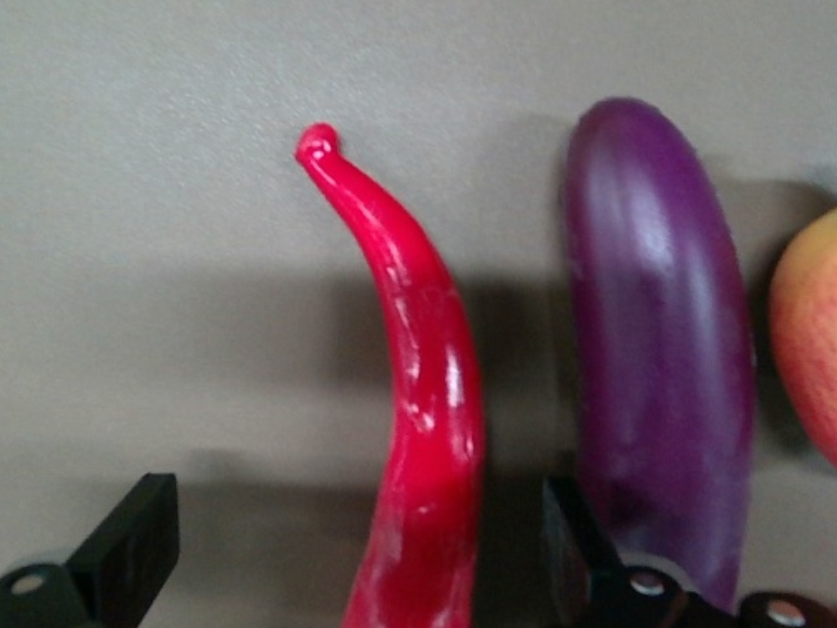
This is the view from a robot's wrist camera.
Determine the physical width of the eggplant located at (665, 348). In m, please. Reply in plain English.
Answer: The eggplant located at (665, 348) has a width of 0.038 meters.
